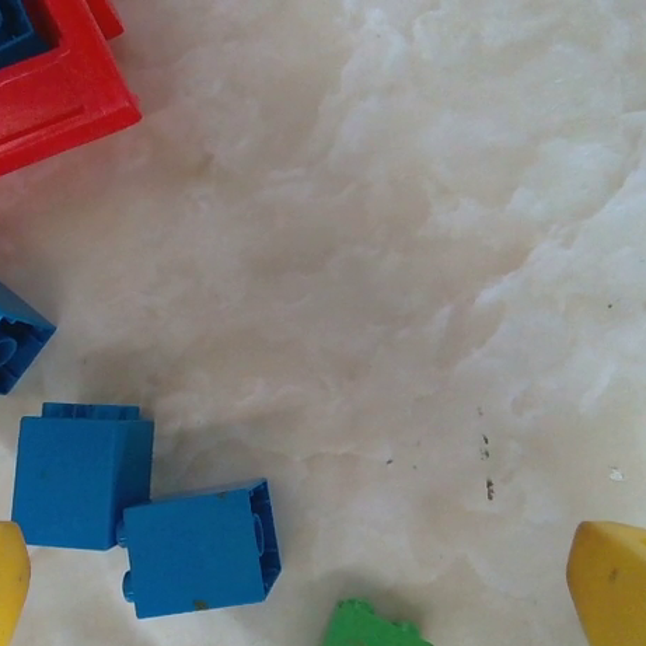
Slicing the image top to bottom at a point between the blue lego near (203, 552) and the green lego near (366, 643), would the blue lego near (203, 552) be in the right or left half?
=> left
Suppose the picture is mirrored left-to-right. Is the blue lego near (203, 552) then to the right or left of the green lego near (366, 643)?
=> right
